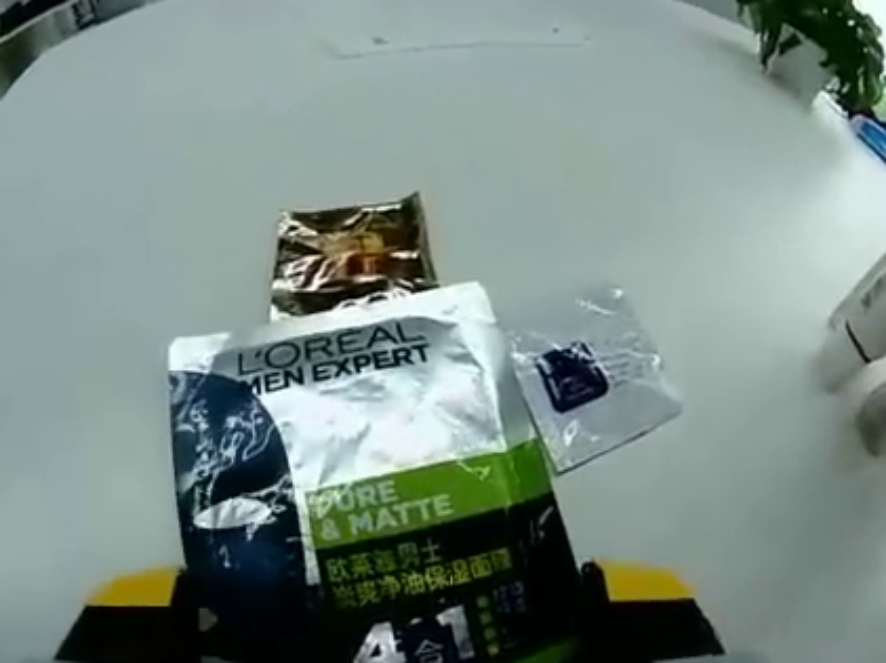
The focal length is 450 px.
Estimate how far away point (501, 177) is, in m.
0.206
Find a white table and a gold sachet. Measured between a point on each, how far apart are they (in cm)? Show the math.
White table: pixel (17, 350), depth ≈ 16.0 cm
Gold sachet: pixel (352, 253), depth ≈ 17.8 cm
Gap in the image plane ≈ 16.8 cm
Depth gap = 17.8 − 16.0 = 1.8 cm
Straight-line distance = √(gap in the image plane² + depth gap²) = √(16.8² + 1.8²) = 16.9 cm
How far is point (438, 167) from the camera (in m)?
0.209
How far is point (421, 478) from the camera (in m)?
0.132
